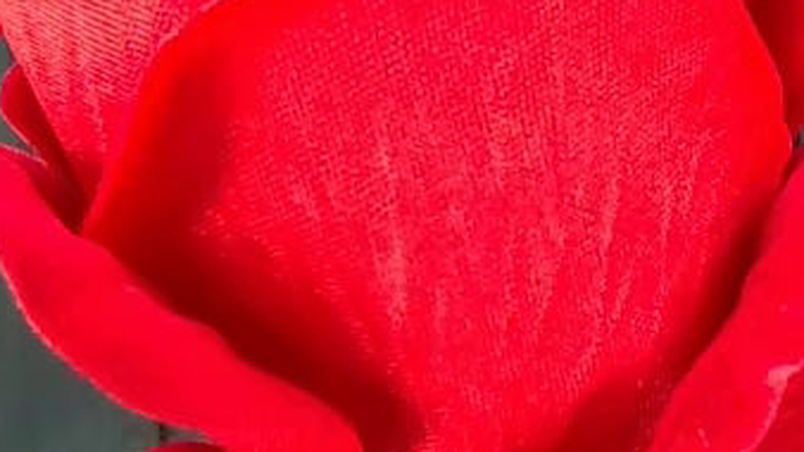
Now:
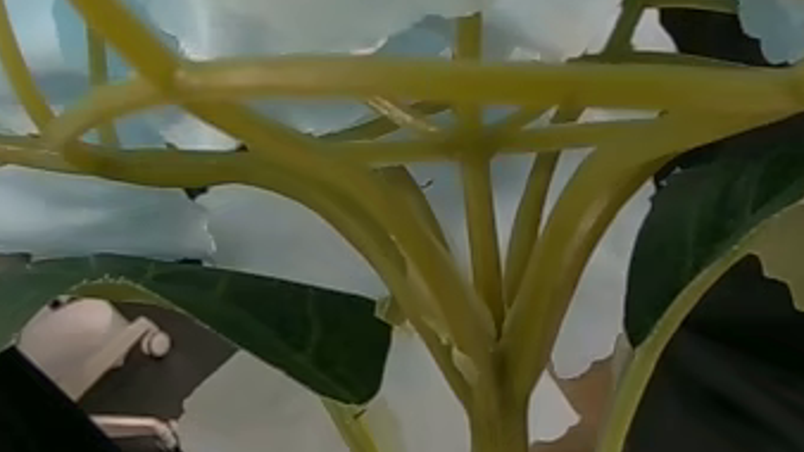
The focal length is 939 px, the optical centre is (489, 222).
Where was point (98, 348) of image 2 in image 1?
out of view
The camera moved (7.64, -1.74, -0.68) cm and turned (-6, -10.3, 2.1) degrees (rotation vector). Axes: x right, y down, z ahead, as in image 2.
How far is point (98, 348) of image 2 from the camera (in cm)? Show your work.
Same point in image 1: out of view, so can't triangulate
Depth ≈ 214.8 cm
